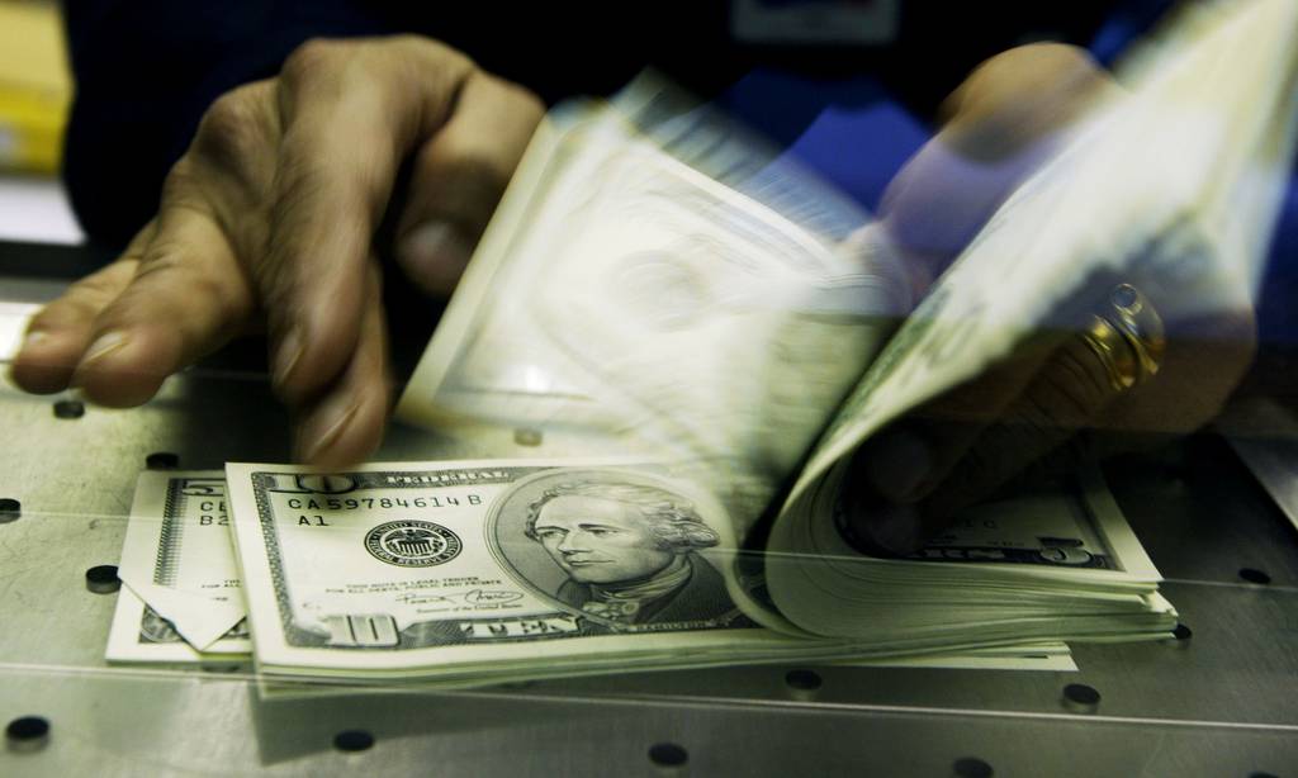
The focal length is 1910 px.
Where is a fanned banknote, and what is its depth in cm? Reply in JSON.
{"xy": [624, 577], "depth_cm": 32.9}
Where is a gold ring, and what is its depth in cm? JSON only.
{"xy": [1127, 337], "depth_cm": 33.4}
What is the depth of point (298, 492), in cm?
34.7
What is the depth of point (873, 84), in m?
0.48
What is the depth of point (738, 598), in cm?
32.0
